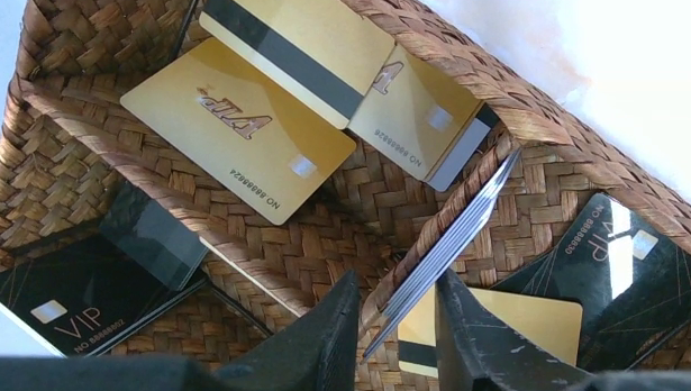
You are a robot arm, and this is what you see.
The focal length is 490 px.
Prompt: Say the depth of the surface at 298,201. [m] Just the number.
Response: 0.193

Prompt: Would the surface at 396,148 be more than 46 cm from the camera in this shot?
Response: no

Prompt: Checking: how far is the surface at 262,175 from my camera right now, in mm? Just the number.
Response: 197

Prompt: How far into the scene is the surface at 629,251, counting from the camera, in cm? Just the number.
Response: 18.4

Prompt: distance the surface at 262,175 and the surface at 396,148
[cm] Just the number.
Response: 5.4

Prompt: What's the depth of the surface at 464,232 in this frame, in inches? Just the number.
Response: 5.5

